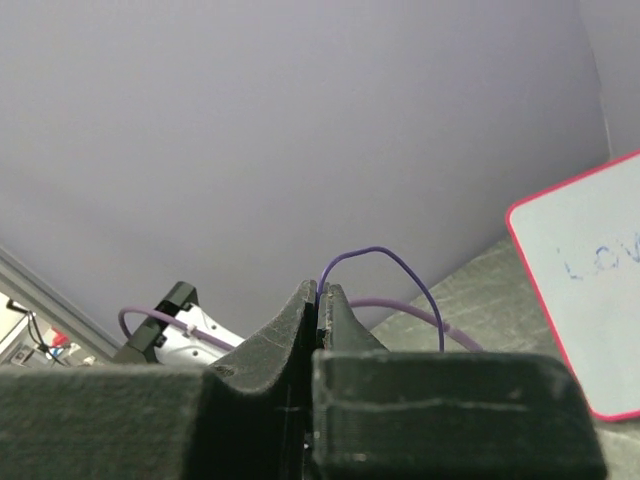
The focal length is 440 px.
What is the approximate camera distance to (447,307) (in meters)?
0.811

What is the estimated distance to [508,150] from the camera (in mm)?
814

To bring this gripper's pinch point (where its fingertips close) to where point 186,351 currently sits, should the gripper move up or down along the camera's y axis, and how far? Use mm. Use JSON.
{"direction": "down", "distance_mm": 99}

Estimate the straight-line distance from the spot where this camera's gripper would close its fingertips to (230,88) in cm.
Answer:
58.0

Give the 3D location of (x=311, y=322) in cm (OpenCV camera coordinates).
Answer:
(-0.2, 2.1, 11.0)

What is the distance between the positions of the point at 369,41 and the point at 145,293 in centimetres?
55.7

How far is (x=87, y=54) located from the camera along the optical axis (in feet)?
1.970

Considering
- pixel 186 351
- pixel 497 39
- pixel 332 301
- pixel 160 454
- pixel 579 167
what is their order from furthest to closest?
pixel 579 167, pixel 497 39, pixel 186 351, pixel 332 301, pixel 160 454

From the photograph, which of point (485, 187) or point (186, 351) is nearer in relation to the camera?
point (186, 351)

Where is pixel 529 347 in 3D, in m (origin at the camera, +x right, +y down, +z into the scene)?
(0.325, 0.167, 0.656)

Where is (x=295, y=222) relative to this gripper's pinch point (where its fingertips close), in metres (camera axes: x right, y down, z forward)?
(-0.044, -0.049, 0.619)

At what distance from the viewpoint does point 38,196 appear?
0.654 m

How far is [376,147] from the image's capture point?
0.749 metres

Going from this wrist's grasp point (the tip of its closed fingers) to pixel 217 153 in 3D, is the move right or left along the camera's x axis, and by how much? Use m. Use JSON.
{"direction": "left", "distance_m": 0.162}

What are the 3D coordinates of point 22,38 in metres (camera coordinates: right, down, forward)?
(-0.388, -0.263, 0.577)

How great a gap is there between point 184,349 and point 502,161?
0.666 meters

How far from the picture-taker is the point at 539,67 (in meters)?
0.762

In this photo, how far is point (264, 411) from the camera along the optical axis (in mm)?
48

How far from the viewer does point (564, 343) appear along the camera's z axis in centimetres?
54.8

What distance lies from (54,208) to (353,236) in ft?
1.589

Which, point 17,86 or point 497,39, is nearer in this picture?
point 17,86

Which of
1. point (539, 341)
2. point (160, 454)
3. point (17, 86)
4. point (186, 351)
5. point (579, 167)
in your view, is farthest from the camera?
point (579, 167)

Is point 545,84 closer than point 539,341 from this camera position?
No

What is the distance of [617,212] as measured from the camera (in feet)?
1.745

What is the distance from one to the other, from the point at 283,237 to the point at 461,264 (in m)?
0.382

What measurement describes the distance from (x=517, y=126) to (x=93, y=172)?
2.404ft
